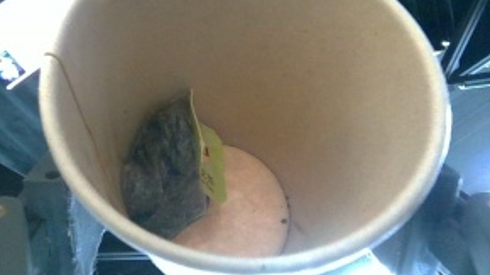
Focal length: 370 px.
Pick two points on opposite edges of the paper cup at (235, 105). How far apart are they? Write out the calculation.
Real size ≈ 6.9 cm
Opposite edges: (41, 86), (448, 126)
Size in pixels = √((448 - 41)² + (126 - 86)²) = 409 px
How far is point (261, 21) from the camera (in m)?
0.097
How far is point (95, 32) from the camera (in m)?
0.080
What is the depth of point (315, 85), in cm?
9.9
